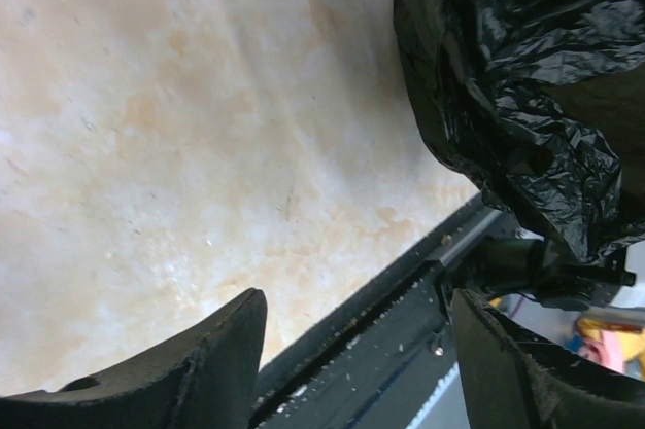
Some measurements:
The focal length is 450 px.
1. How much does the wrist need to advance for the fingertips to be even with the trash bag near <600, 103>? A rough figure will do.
10 centimeters
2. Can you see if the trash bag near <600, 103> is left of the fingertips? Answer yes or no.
No
